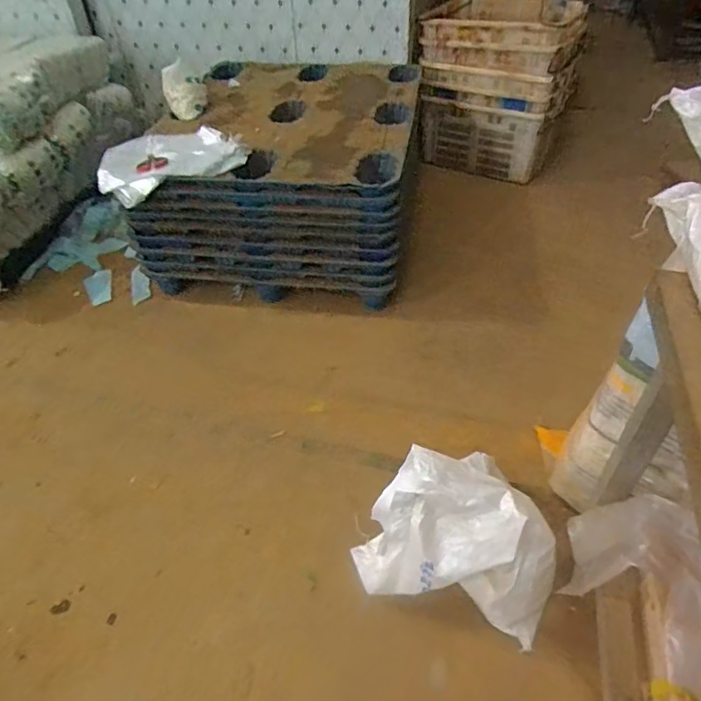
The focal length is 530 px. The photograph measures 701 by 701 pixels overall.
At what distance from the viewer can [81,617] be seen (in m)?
1.28

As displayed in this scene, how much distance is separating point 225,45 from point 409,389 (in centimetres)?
168.1

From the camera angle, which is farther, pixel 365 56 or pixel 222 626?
pixel 365 56

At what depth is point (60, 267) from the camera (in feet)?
7.46

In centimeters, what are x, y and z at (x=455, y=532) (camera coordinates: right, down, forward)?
(21.0, 36.5, 106.8)

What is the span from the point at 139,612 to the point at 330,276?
1173 millimetres

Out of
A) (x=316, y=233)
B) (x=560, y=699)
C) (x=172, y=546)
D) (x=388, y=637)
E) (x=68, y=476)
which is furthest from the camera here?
(x=316, y=233)

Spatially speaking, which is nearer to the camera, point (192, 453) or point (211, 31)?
point (192, 453)

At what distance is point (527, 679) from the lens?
111.0 cm

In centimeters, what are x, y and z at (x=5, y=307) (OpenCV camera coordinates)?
(-138.7, -17.2, 214.4)

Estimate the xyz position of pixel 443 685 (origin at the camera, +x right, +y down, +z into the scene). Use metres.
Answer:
(0.201, 0.727, 1.156)

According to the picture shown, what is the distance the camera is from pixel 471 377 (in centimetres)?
181.1

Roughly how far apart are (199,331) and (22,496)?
83.4cm

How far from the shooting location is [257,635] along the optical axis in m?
1.23

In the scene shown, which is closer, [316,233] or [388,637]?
[388,637]

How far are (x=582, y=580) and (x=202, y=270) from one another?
5.065 ft

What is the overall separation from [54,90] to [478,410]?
5.822 ft

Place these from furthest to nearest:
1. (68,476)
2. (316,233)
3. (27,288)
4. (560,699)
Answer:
(27,288)
(316,233)
(68,476)
(560,699)

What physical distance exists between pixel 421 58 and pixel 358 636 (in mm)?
2266

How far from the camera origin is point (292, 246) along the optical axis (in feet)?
6.17

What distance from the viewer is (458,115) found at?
2.45 metres

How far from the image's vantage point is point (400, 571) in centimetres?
115.7

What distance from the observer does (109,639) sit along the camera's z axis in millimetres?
1258
